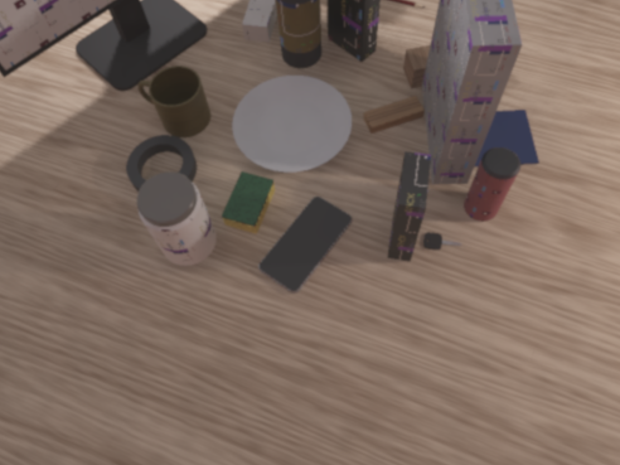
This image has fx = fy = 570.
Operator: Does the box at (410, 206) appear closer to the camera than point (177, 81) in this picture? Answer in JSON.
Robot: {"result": true}
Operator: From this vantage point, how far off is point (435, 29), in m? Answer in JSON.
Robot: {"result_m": 0.880}
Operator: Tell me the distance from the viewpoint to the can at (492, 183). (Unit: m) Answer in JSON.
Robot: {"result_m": 0.794}
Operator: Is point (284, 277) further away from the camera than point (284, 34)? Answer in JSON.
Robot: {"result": false}
